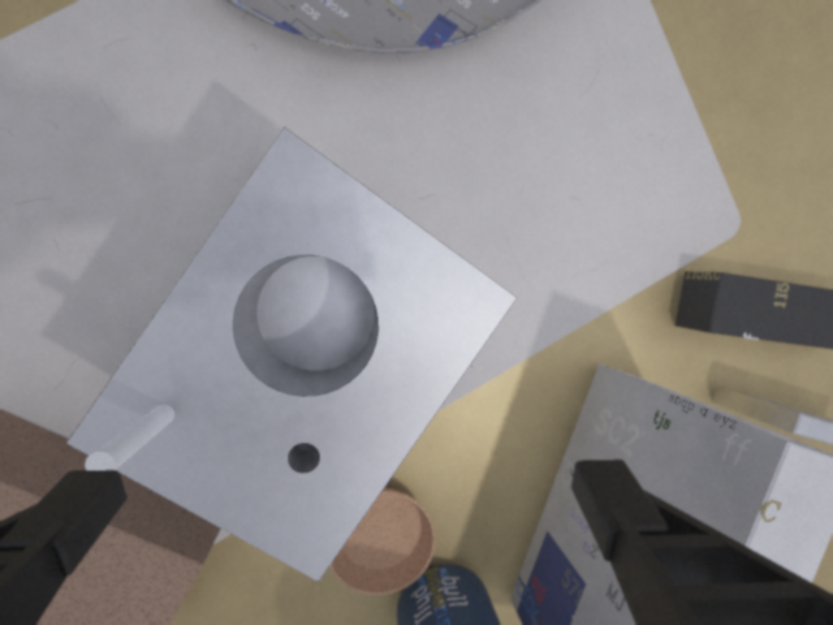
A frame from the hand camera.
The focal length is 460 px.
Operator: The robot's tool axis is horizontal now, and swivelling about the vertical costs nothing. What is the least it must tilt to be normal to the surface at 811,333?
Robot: 90 deg
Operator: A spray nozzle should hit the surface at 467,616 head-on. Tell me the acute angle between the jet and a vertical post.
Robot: 90 deg
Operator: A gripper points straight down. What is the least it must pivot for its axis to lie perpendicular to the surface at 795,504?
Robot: 0 deg
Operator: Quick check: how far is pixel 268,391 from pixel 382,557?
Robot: 0.145 metres
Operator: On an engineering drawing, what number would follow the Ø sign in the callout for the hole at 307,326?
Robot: 0.050 metres
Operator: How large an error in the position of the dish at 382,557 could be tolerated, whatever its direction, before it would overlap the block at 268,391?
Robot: 0.010 metres
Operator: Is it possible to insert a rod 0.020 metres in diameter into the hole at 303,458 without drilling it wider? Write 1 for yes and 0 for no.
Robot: 0
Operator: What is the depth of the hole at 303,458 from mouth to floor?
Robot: 0.020 metres
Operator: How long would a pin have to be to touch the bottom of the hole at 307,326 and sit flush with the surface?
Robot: 0.041 metres
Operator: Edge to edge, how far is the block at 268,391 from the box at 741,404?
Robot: 0.163 metres
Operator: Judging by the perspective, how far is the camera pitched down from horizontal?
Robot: 80 deg
